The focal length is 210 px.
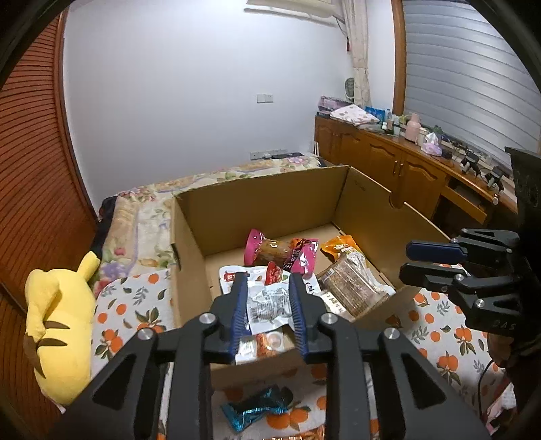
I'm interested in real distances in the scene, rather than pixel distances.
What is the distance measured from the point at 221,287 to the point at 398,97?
2076 mm

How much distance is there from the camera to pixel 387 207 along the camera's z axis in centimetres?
28.2

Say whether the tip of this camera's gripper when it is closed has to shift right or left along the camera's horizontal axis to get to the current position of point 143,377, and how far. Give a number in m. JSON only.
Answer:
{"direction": "left", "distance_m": 0.038}

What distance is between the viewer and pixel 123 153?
150.8 centimetres

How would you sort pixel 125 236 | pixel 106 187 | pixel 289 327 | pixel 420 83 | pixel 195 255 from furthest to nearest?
1. pixel 106 187
2. pixel 420 83
3. pixel 125 236
4. pixel 195 255
5. pixel 289 327

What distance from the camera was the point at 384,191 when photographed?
285 millimetres

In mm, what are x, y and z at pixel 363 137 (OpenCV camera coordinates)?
(799, -736, 1522)

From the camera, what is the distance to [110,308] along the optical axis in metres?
0.242

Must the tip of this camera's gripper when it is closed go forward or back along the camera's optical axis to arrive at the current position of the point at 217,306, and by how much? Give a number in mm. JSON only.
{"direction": "back", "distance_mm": 46}

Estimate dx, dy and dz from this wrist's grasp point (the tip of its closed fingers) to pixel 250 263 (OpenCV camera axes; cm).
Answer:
(-2.8, 2.5, 18.5)

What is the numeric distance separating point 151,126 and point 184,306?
1919mm

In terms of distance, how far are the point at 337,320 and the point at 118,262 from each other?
737 mm

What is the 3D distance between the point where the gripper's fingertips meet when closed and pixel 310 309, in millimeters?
51

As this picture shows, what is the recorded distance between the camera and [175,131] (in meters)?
1.626

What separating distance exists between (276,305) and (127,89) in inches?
78.91

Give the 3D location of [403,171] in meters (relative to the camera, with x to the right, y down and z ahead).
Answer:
(0.973, -0.386, 1.236)

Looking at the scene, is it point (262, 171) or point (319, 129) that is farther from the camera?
point (319, 129)

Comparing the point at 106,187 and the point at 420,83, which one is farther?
the point at 106,187

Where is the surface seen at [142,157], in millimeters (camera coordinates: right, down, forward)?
(-1187, -629, 1618)

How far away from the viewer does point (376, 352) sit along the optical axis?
6.0cm

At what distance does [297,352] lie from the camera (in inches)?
4.92

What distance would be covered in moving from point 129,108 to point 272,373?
2.037 m

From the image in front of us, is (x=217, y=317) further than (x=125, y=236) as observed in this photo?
No

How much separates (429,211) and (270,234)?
132.5 cm

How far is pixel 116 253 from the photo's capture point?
1.936ft

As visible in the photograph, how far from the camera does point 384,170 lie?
1.414 metres

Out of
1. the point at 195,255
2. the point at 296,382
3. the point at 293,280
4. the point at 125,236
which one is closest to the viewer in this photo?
the point at 293,280
